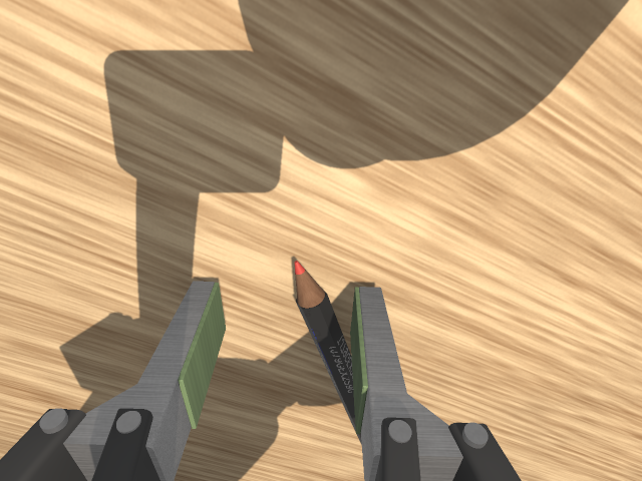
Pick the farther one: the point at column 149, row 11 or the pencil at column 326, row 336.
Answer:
The pencil at column 326, row 336 sits farther back.
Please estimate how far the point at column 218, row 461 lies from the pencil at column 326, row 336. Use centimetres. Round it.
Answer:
Approximately 12 cm.
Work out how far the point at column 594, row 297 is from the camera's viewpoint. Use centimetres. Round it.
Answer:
12 cm, roughly.
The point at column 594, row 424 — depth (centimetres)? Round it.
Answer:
The camera is 17 cm from the point at column 594, row 424.
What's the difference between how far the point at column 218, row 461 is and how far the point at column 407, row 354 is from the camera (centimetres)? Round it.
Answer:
By about 5 cm.
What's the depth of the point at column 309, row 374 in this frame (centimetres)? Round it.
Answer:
Estimated at 15 cm.
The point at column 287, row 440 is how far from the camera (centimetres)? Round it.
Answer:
18 cm, roughly.
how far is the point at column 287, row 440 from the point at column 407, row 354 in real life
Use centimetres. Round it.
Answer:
About 8 cm, straight-line.
